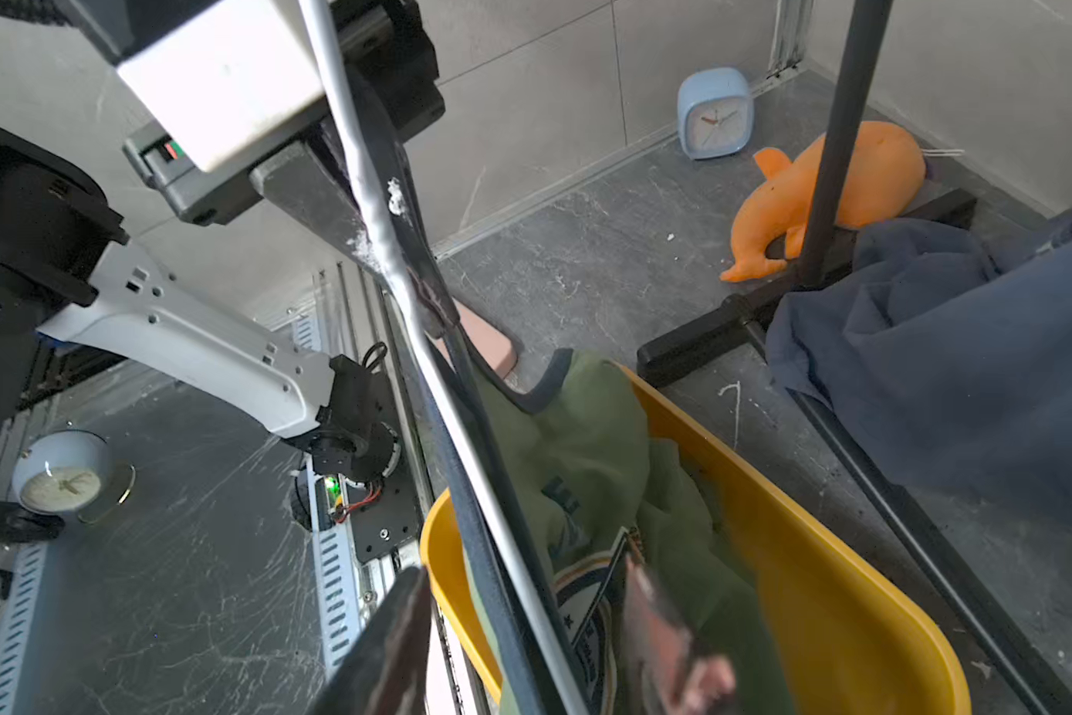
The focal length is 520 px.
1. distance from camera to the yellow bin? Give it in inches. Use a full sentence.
The camera is separated from the yellow bin by 14.9 inches.
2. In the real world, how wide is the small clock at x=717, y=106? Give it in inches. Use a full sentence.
Edge to edge, the small clock at x=717, y=106 spans 3.7 inches.
